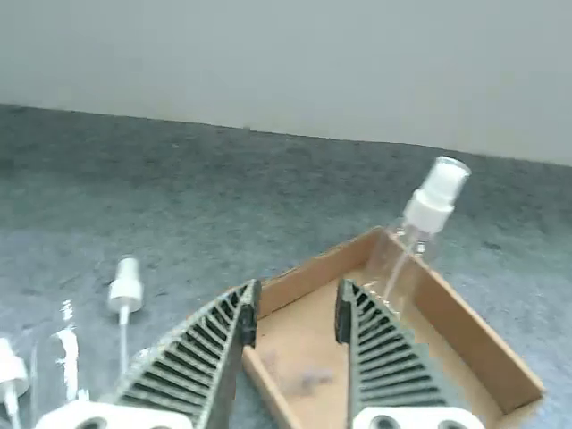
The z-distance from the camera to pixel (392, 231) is 263 mm.
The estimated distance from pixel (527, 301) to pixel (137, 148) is 388 mm.
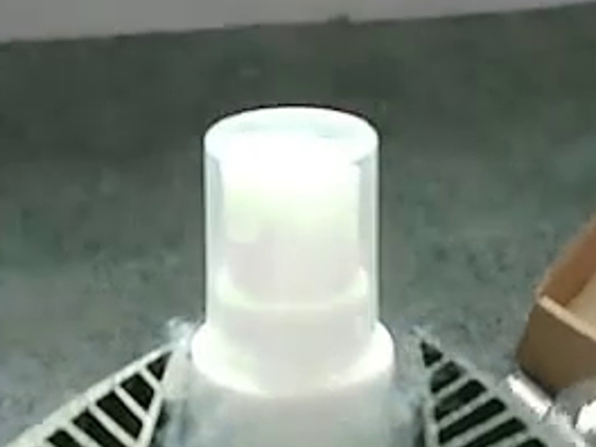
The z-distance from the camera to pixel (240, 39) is 537 mm.
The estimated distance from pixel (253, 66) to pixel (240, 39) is 21 mm.
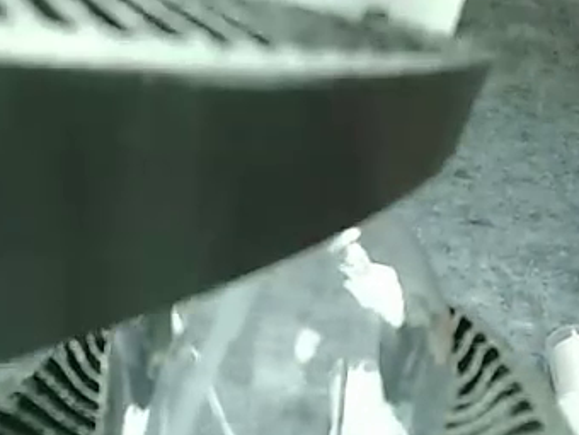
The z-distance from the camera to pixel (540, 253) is 280 mm.
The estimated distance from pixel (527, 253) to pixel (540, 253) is 5 mm.
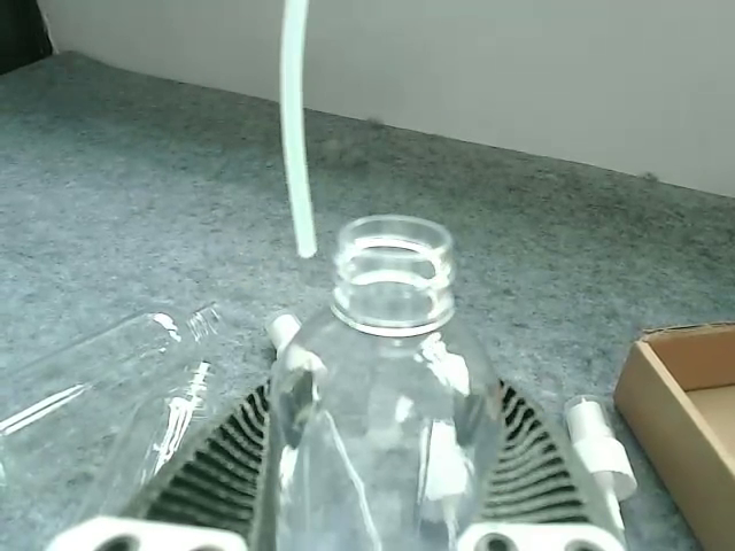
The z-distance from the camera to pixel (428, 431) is 101 mm.
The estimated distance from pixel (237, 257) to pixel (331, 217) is 74 mm.
